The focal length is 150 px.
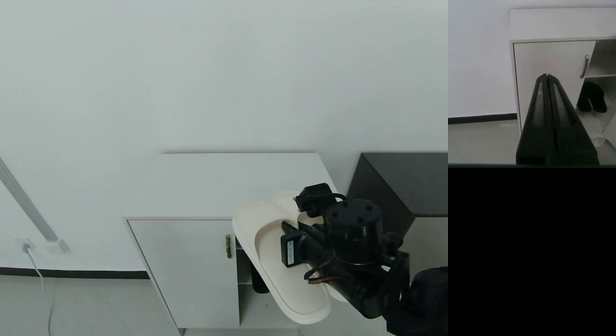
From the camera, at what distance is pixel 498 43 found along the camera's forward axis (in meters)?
0.658

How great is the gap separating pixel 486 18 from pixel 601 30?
0.416 meters

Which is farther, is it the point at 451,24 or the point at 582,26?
the point at 451,24

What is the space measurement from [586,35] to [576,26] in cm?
4.8

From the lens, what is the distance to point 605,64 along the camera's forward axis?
0.622 meters

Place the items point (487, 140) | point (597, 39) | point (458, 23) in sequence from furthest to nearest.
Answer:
1. point (487, 140)
2. point (458, 23)
3. point (597, 39)

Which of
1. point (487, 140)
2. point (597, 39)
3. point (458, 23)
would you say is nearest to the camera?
point (597, 39)

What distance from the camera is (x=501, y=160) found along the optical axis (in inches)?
33.73

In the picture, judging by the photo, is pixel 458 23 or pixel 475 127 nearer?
pixel 458 23

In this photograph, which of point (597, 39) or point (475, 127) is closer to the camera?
point (597, 39)

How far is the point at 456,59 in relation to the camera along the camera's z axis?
2.272 ft

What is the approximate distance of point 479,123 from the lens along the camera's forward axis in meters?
1.010

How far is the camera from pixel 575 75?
481mm

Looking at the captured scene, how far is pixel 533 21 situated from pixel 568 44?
0.124 metres

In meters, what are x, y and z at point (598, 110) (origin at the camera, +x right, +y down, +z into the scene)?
(0.308, 0.125, 0.702)

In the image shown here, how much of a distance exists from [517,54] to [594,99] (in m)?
0.516

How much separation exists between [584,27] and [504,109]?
71.1 centimetres

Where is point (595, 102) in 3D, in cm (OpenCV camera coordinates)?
(30.9, 8.7, 73.6)

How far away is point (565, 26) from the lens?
1.378 feet

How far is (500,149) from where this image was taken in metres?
0.898

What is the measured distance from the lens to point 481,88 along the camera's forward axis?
0.829m

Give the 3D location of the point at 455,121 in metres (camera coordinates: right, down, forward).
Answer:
(-0.489, 0.241, 0.984)

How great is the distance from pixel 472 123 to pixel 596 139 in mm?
783
